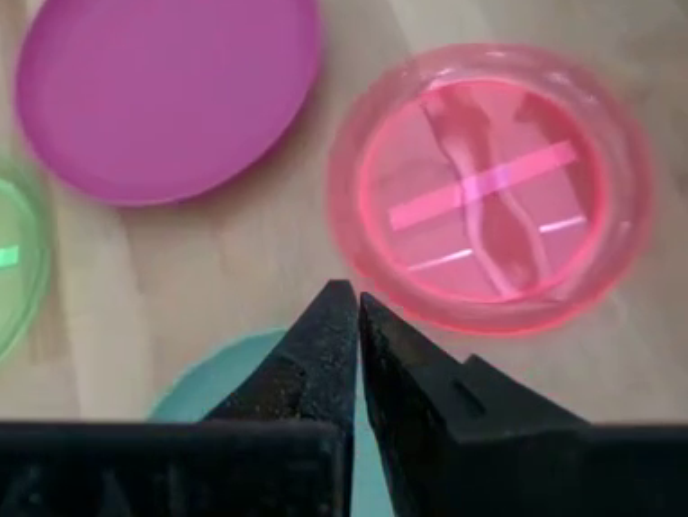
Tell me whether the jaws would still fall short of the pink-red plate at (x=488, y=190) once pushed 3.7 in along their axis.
Yes
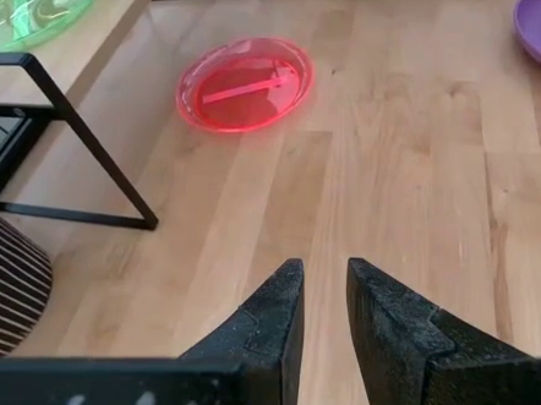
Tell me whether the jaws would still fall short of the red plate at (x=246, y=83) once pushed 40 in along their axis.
No
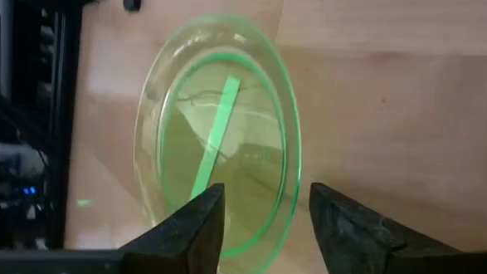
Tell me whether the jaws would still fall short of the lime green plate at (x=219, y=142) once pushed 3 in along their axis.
No
